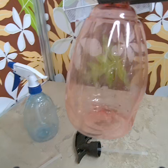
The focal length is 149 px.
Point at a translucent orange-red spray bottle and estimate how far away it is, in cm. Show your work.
Location: (106, 70)
Opposite edges: (69, 67), (147, 73)
Size in pixels = √((147 - 69)² + (73 - 67)²) = 78 px
True size ≈ 7.4 cm
Distance = focal length × true size / size in pixels = 149 × 7.4 / 78 = 14.1 cm
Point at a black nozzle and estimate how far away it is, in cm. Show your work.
Location: (87, 149)
Opposite edges: (75, 148), (100, 144)
Size in pixels = √((100 - 75)² + (148 - 144)²) = 25 px
True size ≈ 6.2 cm
Distance = focal length × true size / size in pixels = 149 × 6.2 / 25 = 37.0 cm
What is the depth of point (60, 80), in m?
0.80
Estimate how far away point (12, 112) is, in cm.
52.0
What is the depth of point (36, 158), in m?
0.35
